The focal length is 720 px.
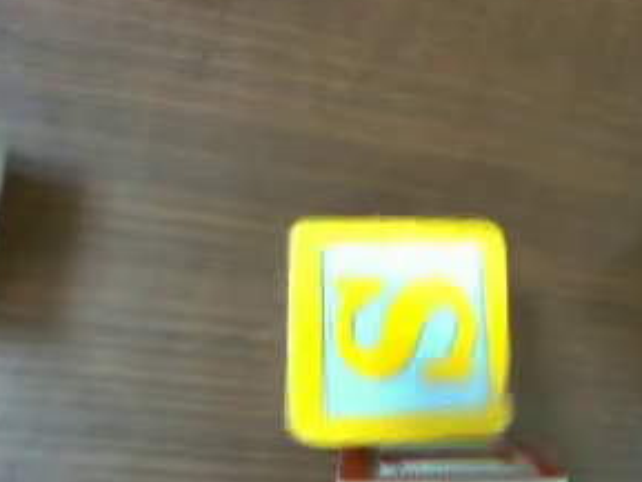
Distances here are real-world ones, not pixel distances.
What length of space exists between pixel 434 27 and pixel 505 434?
7.8 centimetres

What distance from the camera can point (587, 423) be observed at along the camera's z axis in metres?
0.126

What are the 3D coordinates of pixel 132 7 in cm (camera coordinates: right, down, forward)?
(-3.3, -4.1, 14.0)

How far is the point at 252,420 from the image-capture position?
0.125m

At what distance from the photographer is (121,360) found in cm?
12.7

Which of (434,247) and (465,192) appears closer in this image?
(434,247)

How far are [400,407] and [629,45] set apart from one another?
0.093 meters

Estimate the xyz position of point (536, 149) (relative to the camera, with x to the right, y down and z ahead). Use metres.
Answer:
(0.042, -0.018, 0.137)

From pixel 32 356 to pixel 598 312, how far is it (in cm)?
9.9

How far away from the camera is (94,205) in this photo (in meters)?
0.132

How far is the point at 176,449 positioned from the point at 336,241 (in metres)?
0.048

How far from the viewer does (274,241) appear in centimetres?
13.1

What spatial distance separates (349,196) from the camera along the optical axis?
0.134 metres

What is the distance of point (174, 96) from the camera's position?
0.450ft

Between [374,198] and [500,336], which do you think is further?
[374,198]

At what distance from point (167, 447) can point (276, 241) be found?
3.9 cm

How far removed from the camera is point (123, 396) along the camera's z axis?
125mm

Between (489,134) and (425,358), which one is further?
(489,134)

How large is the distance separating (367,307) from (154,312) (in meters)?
0.044

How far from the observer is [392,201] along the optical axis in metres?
0.134

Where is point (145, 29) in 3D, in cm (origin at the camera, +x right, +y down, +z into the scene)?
(-3.0, -3.7, 13.9)
